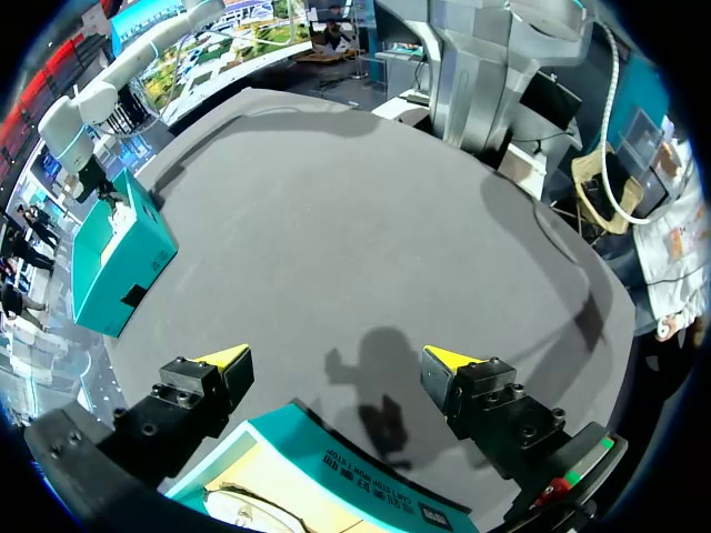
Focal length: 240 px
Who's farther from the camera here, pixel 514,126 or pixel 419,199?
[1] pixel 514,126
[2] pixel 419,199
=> [1] pixel 514,126
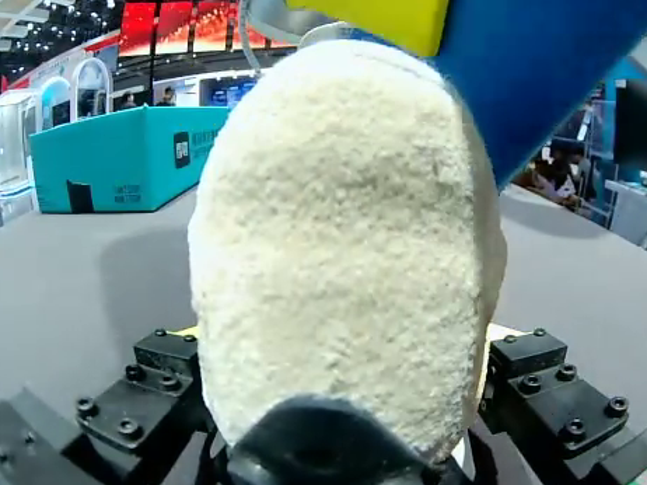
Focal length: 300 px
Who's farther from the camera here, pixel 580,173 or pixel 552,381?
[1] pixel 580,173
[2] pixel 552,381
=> [1] pixel 580,173
